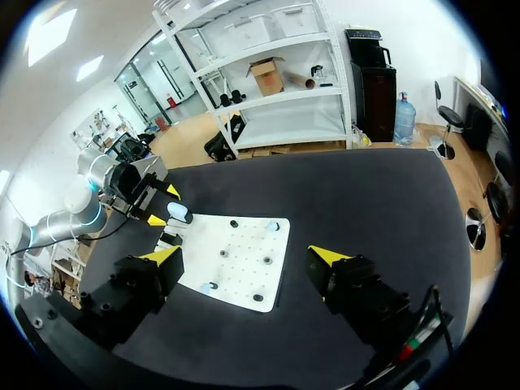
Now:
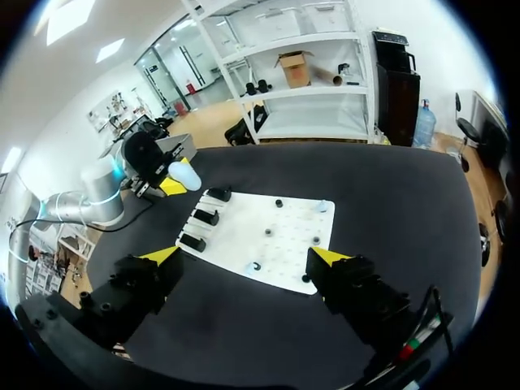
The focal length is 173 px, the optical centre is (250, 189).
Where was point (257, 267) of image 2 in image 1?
[214, 287]
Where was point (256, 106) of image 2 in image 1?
[233, 116]
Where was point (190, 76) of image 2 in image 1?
[170, 90]
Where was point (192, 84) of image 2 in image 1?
[172, 97]
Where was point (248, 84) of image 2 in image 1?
[222, 96]
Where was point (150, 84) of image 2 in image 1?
[131, 100]
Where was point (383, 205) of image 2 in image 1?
[343, 218]
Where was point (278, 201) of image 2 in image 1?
[233, 222]
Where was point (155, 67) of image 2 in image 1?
[134, 82]
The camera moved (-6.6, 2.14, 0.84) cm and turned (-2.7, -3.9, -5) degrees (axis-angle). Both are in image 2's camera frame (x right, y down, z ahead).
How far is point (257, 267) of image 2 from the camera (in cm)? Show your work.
Match in image 1: (214, 287)
Lens distortion: too large to triangulate
Depth by eye ≈ 24.3 cm
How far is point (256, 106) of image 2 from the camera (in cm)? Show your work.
Match in image 1: (233, 116)
Lens distortion: too large to triangulate
Depth by eye ≈ 202.8 cm
